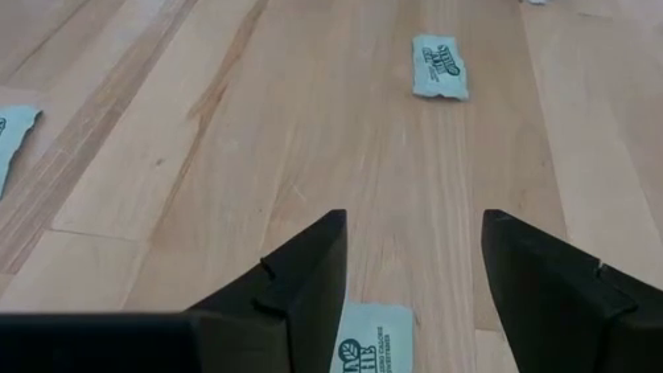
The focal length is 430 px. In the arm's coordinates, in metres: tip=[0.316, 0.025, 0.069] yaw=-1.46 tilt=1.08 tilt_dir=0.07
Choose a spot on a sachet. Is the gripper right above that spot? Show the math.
Sachet: at (373, 360)
Spot straight below the gripper: (382, 339)
Offset right in the picture ≈ -0.003 m
Offset up in the picture ≈ -0.008 m
Picture right, in the arm's axes = (cos(yaw), sin(yaw)) = (cos(-1.46), sin(-1.46)) = (0.111, -0.994)
Picture up, in the arm's axes = (-sin(yaw), cos(yaw)) = (0.994, 0.111)
Move = offset right * picture right + offset up * picture up = -0.003 * (0.111, -0.994) + (-0.008) * (0.994, 0.111) = (-0.008, 0.002) m
Target = tip + move = (0.316, 0.025) + (-0.008, 0.002) = (0.308, 0.027) m
Length of the move = sqrt((-0.008)^2 + 0.002^2) = 0.008 m
Lined up (within 0.02 m)? 0.008 < 0.02, so yes
